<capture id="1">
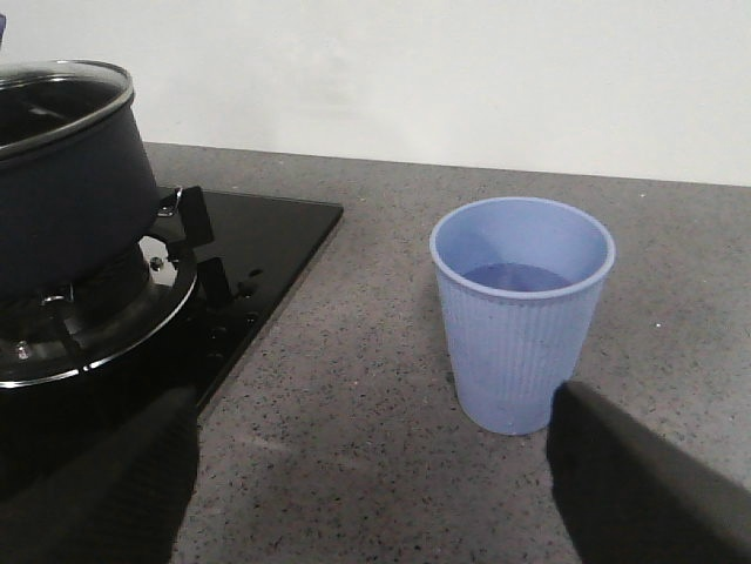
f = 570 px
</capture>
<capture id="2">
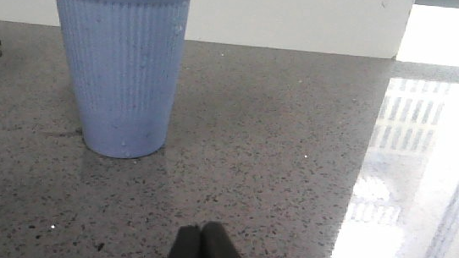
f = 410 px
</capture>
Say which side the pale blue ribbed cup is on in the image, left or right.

left

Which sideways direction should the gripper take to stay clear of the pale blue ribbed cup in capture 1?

left

